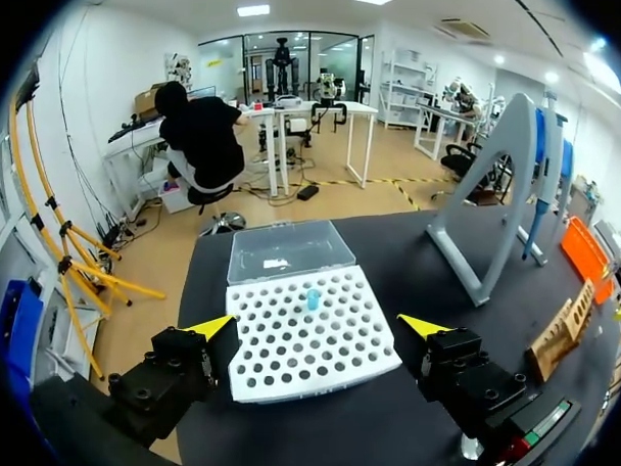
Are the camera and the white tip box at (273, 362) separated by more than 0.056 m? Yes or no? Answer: yes
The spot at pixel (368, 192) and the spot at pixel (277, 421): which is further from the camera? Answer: the spot at pixel (368, 192)
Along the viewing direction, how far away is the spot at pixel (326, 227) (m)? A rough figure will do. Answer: 0.30 m
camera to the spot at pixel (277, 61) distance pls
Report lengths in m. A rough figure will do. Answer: 2.10 m
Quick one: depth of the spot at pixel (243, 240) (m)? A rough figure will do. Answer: 0.28 m
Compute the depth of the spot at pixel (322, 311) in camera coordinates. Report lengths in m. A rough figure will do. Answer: 0.17 m
